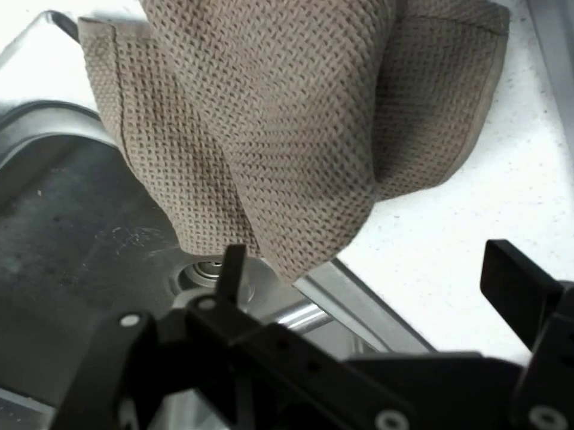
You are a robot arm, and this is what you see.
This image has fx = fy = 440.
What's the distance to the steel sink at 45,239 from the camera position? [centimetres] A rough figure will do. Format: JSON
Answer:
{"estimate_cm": 50}
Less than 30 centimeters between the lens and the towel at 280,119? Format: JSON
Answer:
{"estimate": true}
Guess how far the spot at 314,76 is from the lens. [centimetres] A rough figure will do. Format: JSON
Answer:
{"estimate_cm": 18}
